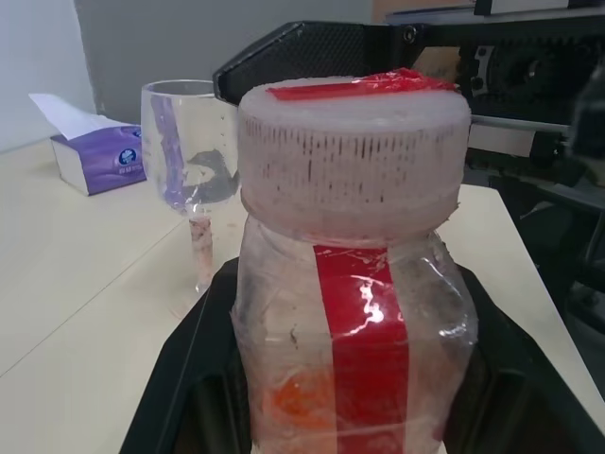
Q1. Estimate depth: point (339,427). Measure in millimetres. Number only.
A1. 62

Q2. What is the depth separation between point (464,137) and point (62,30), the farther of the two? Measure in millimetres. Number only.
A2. 638

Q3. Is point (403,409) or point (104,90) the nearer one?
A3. point (403,409)

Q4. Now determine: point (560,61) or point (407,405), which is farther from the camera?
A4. point (560,61)

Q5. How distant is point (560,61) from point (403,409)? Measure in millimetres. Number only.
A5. 93

